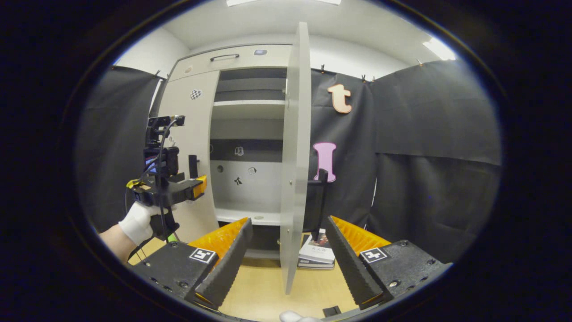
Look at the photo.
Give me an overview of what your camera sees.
A tall, light-coloured cabinet with a door standing open and stickers inside stands between dark curtains, with decorative letters hanging to its right. On the left, a gloved hand holds another gripper device, and the two jaws of my own gripper reach in from the bottom. A stack of books or papers sits on the floor beside the cabinet.
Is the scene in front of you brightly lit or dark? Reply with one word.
Bright
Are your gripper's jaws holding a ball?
No, they're empty.
Compute the depth of pixel (217, 239) in camera coordinates.
9.5 cm
Is the grey double-door shoe cabinet at (192, 133) or is pixel (377, 78) the farther one from the camera?
Pixel (377, 78)
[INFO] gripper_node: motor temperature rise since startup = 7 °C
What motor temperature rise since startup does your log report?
The log reports a motor temperature rise of 7 °C since startup.
